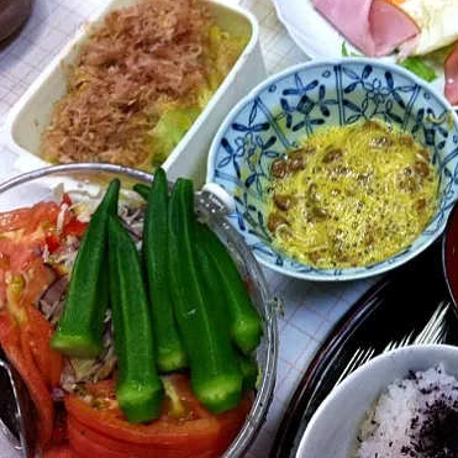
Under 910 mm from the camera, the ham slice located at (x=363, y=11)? Yes
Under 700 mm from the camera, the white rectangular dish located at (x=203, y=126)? Yes
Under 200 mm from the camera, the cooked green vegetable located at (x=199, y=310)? No
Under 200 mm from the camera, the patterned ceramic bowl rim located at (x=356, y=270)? No
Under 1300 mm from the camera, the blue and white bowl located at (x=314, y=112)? Yes
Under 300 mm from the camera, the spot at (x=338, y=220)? No
